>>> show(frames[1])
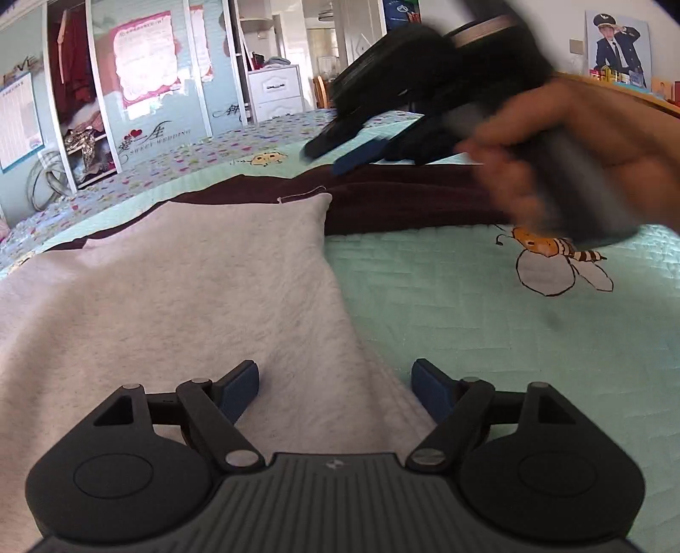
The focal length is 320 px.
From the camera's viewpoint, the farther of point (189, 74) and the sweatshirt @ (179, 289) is point (189, 74).
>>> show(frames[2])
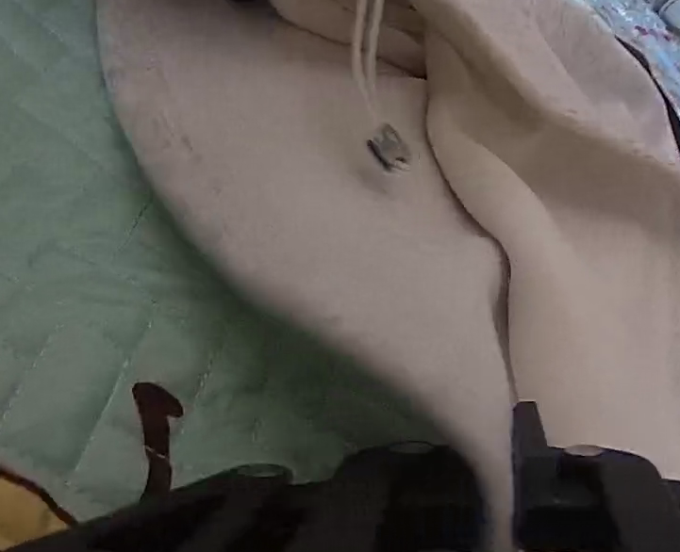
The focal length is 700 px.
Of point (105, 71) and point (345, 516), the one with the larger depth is point (105, 71).
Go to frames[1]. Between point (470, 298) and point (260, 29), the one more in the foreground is point (470, 298).
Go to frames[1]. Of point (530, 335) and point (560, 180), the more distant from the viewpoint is point (530, 335).
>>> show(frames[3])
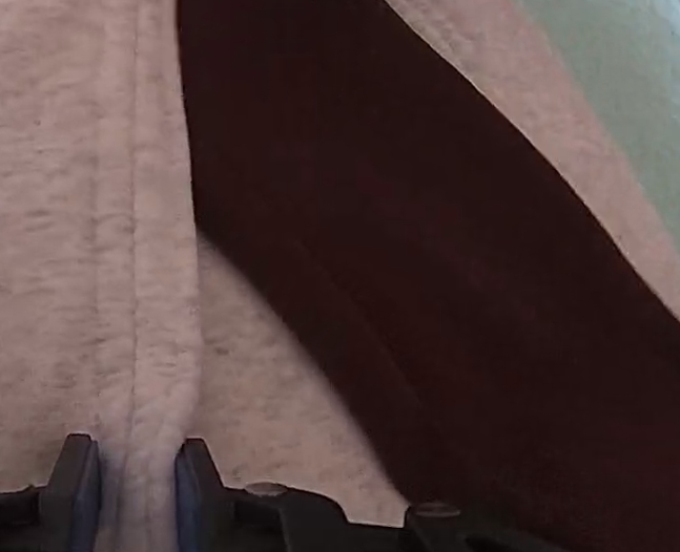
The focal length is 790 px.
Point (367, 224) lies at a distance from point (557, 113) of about 11.7 cm.
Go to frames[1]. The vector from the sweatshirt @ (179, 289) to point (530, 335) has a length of 21.7 cm.
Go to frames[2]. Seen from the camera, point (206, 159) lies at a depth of 15.6 cm.
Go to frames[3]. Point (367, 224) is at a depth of 21.9 cm.
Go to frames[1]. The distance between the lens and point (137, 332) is 16.1 cm.
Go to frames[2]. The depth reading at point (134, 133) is 16.0 cm.
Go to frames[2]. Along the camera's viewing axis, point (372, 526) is 7.6 cm out.
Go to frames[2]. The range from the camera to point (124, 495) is 11.2 cm.
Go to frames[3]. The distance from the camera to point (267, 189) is 21.3 cm.
